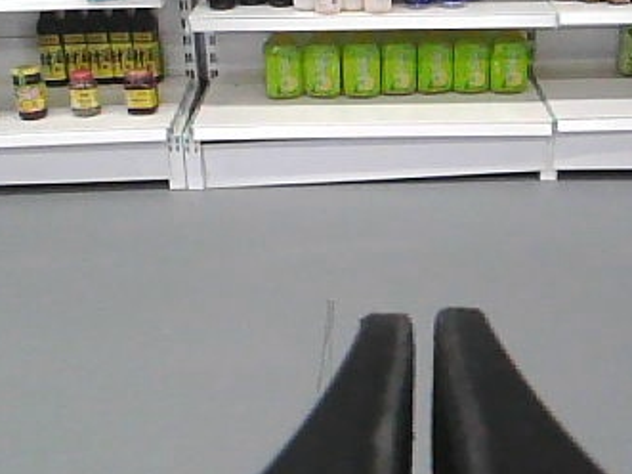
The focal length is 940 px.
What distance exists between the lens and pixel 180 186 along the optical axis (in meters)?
2.360

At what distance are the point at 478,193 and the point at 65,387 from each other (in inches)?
41.13

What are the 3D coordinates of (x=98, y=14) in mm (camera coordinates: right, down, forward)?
(-545, -561, 2412)

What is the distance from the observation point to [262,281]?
197.4cm

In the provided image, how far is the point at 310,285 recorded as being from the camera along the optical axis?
1949mm

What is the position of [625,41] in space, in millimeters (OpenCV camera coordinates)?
(817, -517, 2413)

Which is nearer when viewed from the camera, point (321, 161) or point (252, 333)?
point (252, 333)

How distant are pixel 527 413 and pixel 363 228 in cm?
205.3

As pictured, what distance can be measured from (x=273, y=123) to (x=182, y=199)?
28.5cm

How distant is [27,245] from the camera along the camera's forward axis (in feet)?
7.090

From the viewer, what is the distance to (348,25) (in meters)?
2.204

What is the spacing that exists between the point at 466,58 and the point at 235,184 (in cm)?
66.2

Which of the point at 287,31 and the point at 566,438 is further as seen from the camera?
the point at 287,31

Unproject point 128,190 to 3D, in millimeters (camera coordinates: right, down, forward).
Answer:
(-454, -117, 2376)

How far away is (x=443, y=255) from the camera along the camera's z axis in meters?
2.024

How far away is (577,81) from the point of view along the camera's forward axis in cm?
244.6

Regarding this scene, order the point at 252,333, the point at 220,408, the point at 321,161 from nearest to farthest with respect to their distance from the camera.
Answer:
the point at 220,408 → the point at 252,333 → the point at 321,161

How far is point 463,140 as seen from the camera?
7.453ft

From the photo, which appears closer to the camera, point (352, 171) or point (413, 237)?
point (413, 237)

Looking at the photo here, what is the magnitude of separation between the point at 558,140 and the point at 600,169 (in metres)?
0.138

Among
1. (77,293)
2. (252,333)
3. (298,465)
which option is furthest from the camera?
(77,293)

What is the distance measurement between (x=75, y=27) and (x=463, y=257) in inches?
45.22

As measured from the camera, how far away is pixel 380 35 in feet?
7.736
